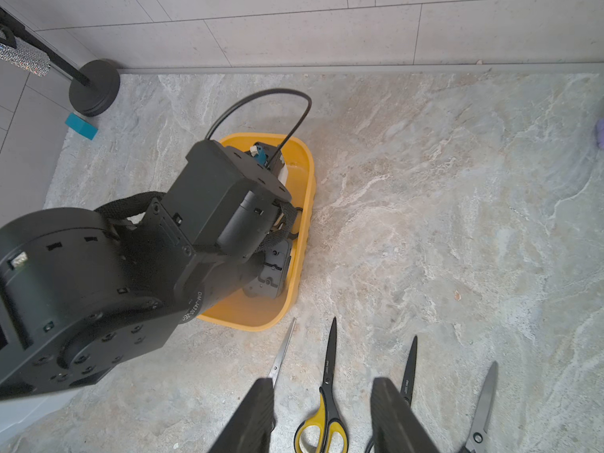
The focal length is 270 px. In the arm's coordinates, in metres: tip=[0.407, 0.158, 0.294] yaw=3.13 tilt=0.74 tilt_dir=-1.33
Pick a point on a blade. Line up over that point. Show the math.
Blade: pixel (284, 346)
Where the gripper would land: (369, 329)
Offset right in the picture ≈ -0.123 m
Offset up in the picture ≈ -0.023 m
Picture right, in the arm's axes = (cos(yaw), sin(yaw)) = (cos(3.13), sin(3.13)) = (-1.000, 0.012)
Picture up, in the arm's axes = (-sin(yaw), cos(yaw)) = (-0.012, -1.000)
Move = offset right × picture right + offset up × picture up = -0.123 × (-1.000, 0.012) + (-0.023) × (-0.012, -1.000) = (0.123, 0.022) m
New position = tip + move = (0.407, 0.158) + (0.123, 0.022) = (0.530, 0.180) m
Length of the move = √(0.123² + 0.022²) = 0.125 m
Lined up before moving (within 0.02 m)? 0.125 ≥ 0.02, so no
